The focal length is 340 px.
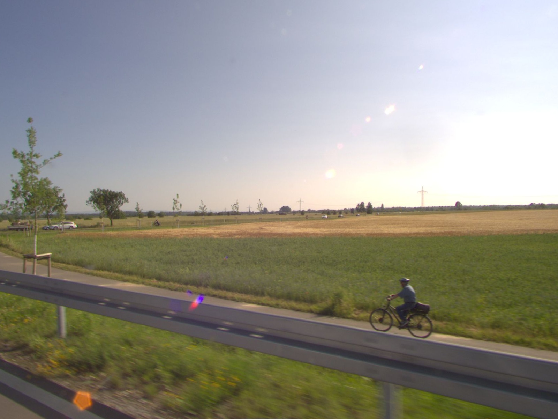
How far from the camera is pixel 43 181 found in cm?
1129

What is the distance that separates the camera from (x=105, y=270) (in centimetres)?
2127

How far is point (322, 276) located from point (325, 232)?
3358 cm

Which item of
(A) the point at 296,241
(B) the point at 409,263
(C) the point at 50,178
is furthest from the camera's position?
(A) the point at 296,241

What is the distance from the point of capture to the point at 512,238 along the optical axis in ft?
130

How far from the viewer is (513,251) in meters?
29.1

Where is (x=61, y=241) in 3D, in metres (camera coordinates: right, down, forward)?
(-23.19, 3.28, 35.35)

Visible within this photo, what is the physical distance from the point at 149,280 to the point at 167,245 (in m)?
15.9

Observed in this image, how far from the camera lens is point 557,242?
3588 cm

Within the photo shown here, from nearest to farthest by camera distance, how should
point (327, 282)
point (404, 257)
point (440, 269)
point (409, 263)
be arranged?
point (327, 282) < point (440, 269) < point (409, 263) < point (404, 257)

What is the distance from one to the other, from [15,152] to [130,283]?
8910mm

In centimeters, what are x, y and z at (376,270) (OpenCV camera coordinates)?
(560, 340, 1999)

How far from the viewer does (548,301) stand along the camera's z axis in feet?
44.4

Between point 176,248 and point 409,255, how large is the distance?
18569mm

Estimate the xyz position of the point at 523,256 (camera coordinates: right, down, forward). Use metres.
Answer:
(17.43, 3.25, 25.30)

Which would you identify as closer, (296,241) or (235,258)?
(235,258)

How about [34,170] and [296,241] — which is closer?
[34,170]

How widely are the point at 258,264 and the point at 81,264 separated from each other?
12681 mm

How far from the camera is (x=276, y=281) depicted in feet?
53.9

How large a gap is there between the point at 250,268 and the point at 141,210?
49.1 m

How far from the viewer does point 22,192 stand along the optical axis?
10.5 m

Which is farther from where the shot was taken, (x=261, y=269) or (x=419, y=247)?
(x=419, y=247)

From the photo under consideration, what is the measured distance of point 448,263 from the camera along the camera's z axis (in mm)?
22263
